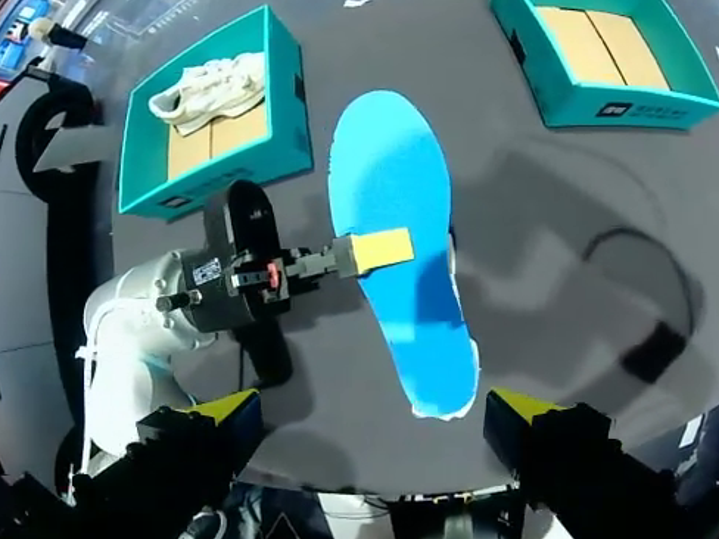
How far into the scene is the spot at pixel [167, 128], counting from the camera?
Approximately 23.6 in
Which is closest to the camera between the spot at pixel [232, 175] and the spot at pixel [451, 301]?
The spot at pixel [451, 301]
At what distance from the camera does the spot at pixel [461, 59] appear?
Approximately 17.2 in
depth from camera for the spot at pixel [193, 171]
Approximately 16.2 in
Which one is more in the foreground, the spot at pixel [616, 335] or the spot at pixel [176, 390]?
The spot at pixel [176, 390]
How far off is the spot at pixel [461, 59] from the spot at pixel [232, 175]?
Approximately 17.3 in
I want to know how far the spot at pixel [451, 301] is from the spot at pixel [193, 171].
Approximately 16.2 in
